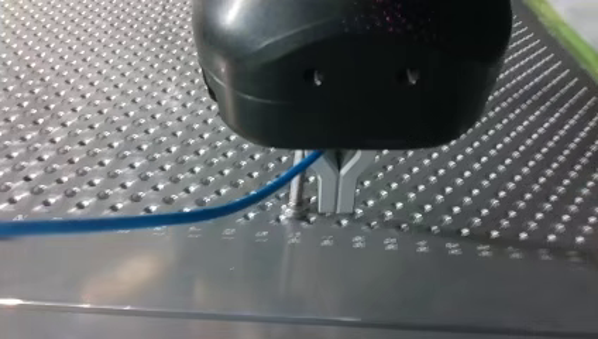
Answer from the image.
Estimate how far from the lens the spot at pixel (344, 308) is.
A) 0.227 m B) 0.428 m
A) 0.227 m
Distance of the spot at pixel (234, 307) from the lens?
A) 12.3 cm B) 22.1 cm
B) 22.1 cm
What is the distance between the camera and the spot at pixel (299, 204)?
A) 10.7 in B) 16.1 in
A) 10.7 in
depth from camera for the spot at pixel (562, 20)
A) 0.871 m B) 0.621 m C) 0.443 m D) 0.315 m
B) 0.621 m
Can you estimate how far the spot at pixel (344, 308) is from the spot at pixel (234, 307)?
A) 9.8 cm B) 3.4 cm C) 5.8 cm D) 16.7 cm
C) 5.8 cm
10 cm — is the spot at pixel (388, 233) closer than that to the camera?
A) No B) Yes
A) No
